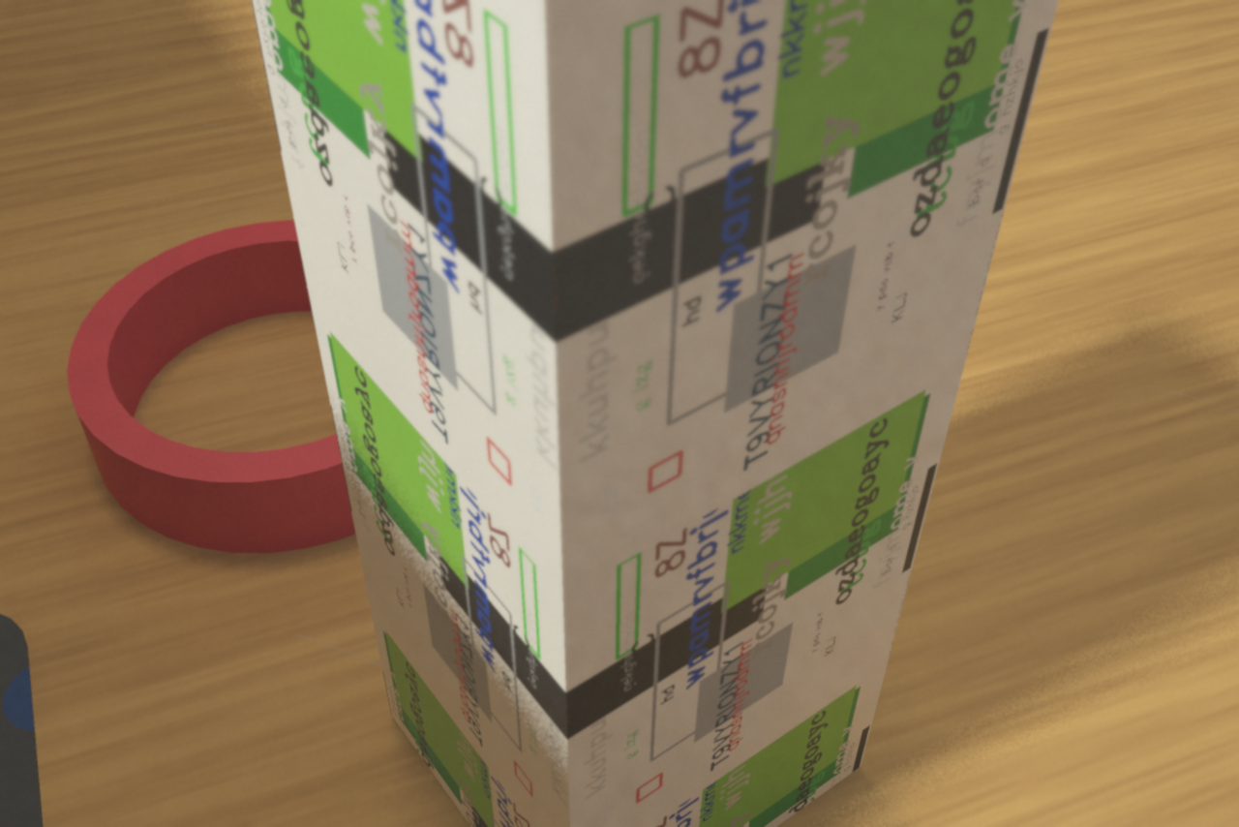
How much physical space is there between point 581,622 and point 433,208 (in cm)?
5.6

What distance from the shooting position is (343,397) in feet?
0.681

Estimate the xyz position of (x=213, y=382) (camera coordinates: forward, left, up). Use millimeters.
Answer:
(349, 105, 8)

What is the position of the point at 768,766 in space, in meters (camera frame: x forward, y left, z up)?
(0.240, -0.026, -0.062)

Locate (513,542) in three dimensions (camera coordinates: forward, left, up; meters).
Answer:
(0.171, 0.013, -0.016)

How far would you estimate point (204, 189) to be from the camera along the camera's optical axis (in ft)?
1.341

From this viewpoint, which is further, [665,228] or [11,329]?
[11,329]

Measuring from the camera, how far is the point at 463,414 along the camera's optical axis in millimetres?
166

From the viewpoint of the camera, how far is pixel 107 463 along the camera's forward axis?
306 mm

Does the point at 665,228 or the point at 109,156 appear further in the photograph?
the point at 109,156

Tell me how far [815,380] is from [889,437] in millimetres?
27

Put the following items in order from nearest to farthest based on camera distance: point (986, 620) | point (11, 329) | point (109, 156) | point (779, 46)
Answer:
1. point (779, 46)
2. point (986, 620)
3. point (11, 329)
4. point (109, 156)

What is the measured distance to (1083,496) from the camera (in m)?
0.324

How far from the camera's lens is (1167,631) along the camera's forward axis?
29.6 cm

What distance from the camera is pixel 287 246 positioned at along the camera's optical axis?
1.159 feet

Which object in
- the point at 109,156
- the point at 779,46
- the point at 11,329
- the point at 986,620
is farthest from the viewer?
the point at 109,156

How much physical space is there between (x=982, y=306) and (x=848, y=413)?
20.7 centimetres

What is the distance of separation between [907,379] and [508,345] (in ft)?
0.215

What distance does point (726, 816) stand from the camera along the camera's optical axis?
9.51 inches

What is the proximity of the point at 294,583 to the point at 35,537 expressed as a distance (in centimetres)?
6.3

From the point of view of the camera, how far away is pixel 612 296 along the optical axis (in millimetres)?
137

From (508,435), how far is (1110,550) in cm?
20.2
